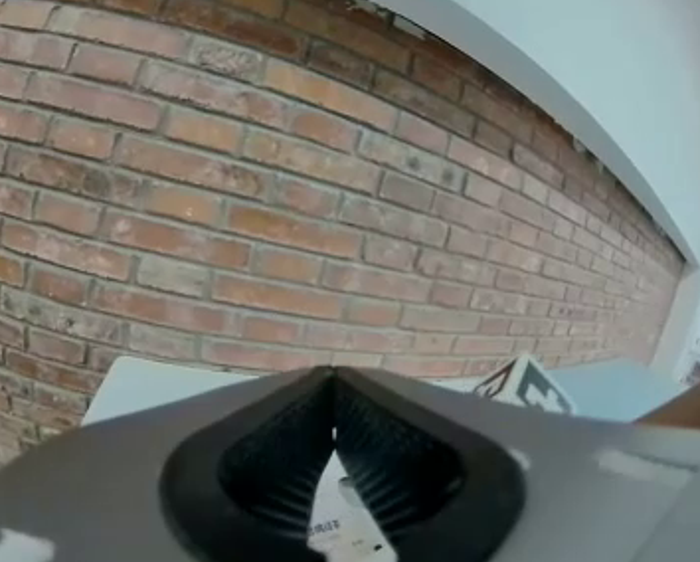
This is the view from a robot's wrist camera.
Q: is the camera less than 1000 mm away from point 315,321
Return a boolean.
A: true
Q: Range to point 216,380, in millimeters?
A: That's 476 mm.
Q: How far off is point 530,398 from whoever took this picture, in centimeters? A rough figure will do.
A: I'd estimate 18 cm.
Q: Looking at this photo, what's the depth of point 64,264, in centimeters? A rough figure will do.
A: 35 cm, roughly.
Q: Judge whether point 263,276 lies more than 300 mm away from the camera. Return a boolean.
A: true
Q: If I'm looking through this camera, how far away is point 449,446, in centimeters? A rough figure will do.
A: 6 cm from the camera.
